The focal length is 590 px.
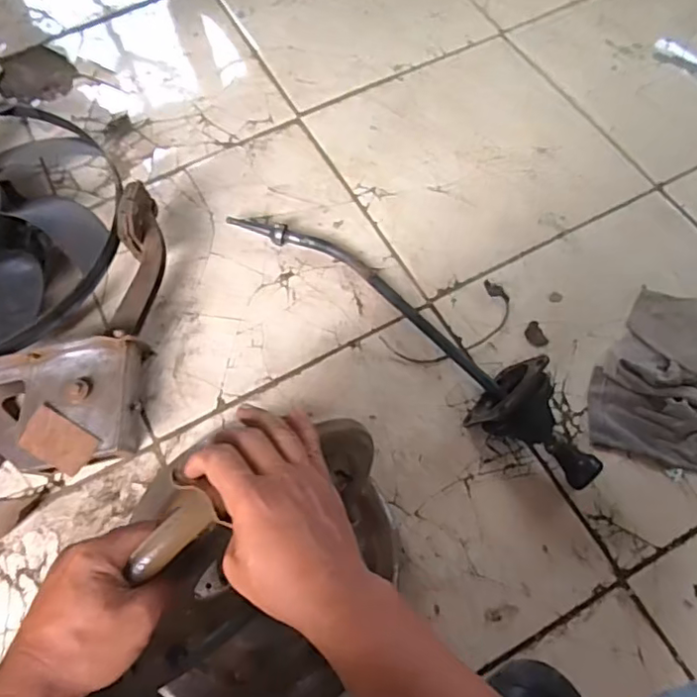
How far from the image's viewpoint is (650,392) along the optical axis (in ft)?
2.374

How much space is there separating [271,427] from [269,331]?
1.323 ft

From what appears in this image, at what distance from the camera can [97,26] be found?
1021mm

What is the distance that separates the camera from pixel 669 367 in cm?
72.5

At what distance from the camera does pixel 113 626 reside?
0.335 m

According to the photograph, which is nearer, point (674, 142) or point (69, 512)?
point (69, 512)

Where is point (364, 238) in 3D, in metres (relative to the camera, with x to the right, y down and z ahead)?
(0.023, -0.158, 0.845)

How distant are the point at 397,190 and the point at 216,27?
451mm

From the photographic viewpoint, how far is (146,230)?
0.768 meters

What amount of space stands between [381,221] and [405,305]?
0.143m

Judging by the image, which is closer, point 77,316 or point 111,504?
point 111,504

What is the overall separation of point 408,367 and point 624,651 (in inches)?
15.51

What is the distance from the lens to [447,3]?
0.998 meters

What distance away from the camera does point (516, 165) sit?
87.1 cm

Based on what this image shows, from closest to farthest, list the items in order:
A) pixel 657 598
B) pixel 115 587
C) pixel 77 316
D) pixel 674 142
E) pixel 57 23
pixel 115 587, pixel 657 598, pixel 77 316, pixel 674 142, pixel 57 23

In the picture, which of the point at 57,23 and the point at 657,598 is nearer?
the point at 657,598

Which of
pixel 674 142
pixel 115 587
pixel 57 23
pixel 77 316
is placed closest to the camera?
pixel 115 587

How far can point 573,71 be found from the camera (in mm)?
932

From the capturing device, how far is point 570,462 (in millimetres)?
675

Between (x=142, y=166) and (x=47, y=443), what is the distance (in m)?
0.457

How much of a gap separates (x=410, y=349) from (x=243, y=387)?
223 mm

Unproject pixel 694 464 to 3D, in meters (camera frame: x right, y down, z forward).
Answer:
(0.407, 0.137, 0.692)

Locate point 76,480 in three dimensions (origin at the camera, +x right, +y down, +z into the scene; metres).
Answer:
(-0.333, 0.162, 0.721)
